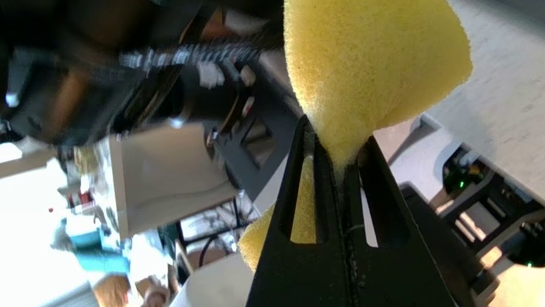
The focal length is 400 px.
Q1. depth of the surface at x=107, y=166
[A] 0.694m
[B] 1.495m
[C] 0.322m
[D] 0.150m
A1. B

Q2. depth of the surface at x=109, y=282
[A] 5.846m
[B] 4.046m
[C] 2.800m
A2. B

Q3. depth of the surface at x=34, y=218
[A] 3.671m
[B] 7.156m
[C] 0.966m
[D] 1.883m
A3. A

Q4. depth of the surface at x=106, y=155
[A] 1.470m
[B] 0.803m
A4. A

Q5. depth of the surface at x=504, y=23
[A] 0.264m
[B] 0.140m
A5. A

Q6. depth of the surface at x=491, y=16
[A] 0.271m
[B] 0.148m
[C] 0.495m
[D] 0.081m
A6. A

